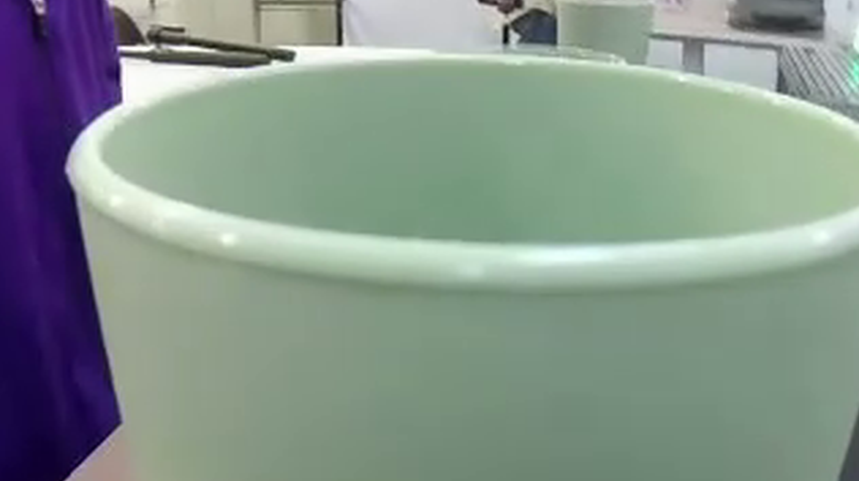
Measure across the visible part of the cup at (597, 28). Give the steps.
True span ≈ 8.1 cm
Opposite edges: (559, 26), (652, 31)
Span in pixels = √((652 - 559)² + (31 - 26)²) = 93 px
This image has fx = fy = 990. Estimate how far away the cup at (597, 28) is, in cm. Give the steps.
Depth = focal length × true span / span in pixels = 990 × 8.1 / 93 = 86.2 cm
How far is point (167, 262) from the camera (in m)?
0.065
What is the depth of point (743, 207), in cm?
11.1
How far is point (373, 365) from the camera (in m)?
0.062
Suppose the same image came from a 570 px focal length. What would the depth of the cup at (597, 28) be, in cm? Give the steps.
Depth = focal length × true span / span in pixels = 570 × 8.1 / 93 = 49.6 cm
